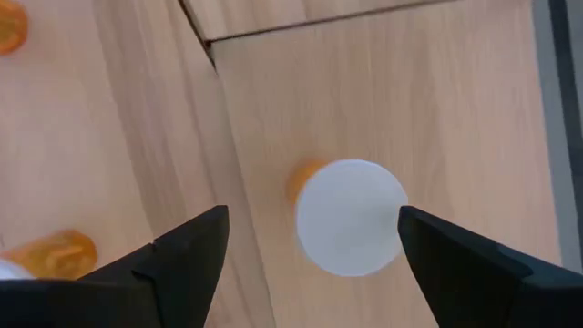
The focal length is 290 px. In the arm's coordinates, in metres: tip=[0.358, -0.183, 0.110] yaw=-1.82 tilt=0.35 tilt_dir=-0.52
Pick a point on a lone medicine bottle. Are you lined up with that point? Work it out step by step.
Lone medicine bottle: at (348, 217)
Spot straight below the gripper: (316, 214)
Error right in the image ~ 0.012 m
Error up in the image ~ -0.002 m
Image right, in the arm's axes = (cos(yaw), sin(yaw)) = (cos(-1.82), sin(-1.82)) = (-0.247, -0.969)
Image up, in the arm's axes = (-sin(yaw), cos(yaw)) = (0.969, -0.247)
Move = error right * image right + error up * image up = 0.012 * (-0.247, -0.969) + (-0.002) * (0.969, -0.247) = (-0.005, -0.011) m
Target = tip + move = (0.358, -0.183) + (-0.005, -0.011) = (0.353, -0.194) m
Distance to move = sqrt((-0.005)**2 + (-0.011)**2) = 0.012 m
Lined up (within 0.02 m)? 0.012 < 0.02, so yes
